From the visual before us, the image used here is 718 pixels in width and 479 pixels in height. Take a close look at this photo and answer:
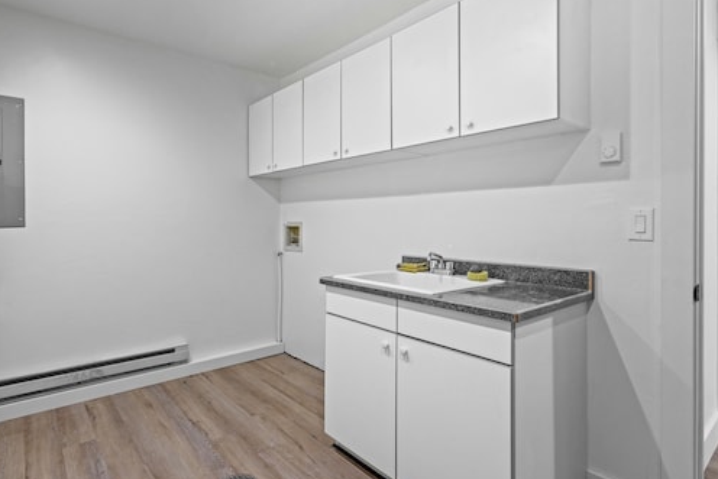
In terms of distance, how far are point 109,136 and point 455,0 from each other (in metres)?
2.39

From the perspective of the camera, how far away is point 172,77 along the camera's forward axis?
3.18 m

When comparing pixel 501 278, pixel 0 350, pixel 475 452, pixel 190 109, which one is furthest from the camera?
pixel 190 109

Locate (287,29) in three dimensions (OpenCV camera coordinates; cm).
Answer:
(-48, -140, 285)

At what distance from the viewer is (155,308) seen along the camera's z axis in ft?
10.3

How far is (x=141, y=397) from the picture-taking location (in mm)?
2873

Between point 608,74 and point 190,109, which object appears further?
point 190,109

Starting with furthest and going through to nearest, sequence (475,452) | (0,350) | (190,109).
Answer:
(190,109), (0,350), (475,452)

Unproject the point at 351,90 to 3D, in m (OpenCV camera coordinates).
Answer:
(-0.05, -0.87, 2.50)

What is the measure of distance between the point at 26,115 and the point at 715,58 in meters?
3.82

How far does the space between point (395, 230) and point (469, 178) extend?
0.64 meters

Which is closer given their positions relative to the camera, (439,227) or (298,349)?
(439,227)

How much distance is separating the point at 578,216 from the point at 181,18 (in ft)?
8.38

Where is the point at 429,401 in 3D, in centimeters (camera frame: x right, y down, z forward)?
(27, 63, 170)

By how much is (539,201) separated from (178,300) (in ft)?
8.56

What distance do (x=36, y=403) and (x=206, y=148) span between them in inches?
79.1

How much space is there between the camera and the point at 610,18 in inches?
68.9

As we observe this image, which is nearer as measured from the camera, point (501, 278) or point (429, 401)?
point (429, 401)

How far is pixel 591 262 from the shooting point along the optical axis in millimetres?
1829

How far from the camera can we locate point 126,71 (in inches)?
117

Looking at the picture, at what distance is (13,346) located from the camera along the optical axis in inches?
103

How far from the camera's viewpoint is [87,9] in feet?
8.36

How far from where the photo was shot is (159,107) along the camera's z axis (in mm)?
3125
